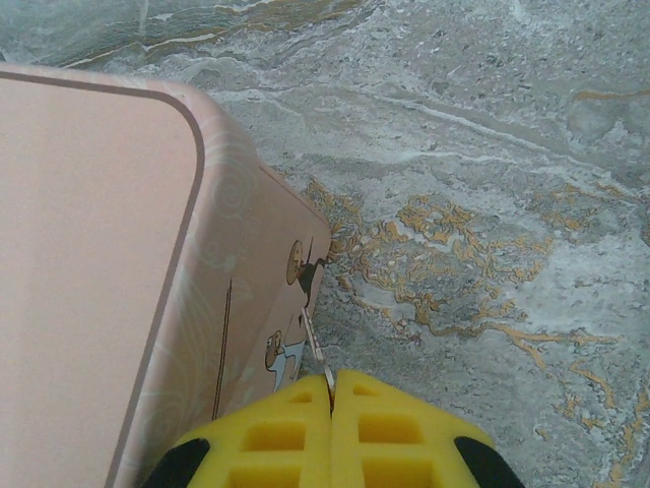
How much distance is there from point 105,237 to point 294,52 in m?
0.127

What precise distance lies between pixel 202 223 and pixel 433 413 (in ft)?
0.171

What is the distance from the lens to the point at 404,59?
0.494 feet

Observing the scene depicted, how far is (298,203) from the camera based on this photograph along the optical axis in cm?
10.4

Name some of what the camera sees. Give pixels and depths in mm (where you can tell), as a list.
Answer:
- key [317, 351]
- tin [102, 254]: 66 mm

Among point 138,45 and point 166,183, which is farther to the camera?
point 138,45

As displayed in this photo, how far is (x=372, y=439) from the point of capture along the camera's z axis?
7.3cm

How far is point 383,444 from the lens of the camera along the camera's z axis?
0.203 feet

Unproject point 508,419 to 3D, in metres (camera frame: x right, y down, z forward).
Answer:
(0.057, 0.054, 0.122)

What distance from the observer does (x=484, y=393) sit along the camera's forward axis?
0.125 metres

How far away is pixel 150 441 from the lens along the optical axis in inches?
2.45

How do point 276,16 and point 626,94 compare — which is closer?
point 626,94

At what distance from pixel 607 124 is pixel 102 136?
0.146 m

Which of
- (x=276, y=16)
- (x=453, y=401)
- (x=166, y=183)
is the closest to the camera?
(x=166, y=183)

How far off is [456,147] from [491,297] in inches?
2.09

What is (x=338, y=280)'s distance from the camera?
143 millimetres

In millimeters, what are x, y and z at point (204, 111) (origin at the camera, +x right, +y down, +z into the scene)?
(-20, -22, 66)

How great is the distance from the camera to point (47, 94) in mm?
73
